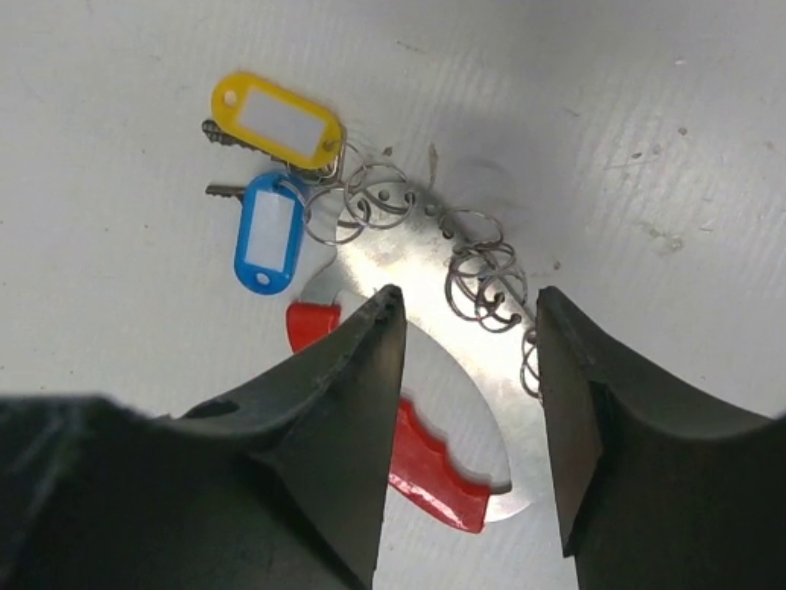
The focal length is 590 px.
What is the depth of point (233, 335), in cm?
23.1
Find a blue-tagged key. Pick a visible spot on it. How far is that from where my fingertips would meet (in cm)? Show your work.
Where the fingertips would meet: pixel (470, 299), depth ≈ 14.9 cm
Blue-tagged key: pixel (269, 231), depth ≈ 21.9 cm
Forward = object depth - fingertip depth = 21.9 - 14.9 = 7.0 cm
Right of the fingertips ≈ -7.5 cm
Down from the fingertips ≈ -1.7 cm
Straight-line distance = √(forward² + right² + down²) = √(7.0² + (-7.5)² + (-1.7)²) = 10.4 cm
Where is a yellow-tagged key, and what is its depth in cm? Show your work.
Pixel: (280, 122)
Edges: (213, 92), (337, 149)
Apparent size = √((337 - 213)² + (149 - 92)²) = 136 px
Actual size ≈ 4.9 cm
Distance = focal length × actual size / apparent size = 590 × 4.9 / 136 = 21.3 cm
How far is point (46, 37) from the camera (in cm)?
21.0
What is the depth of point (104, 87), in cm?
21.2
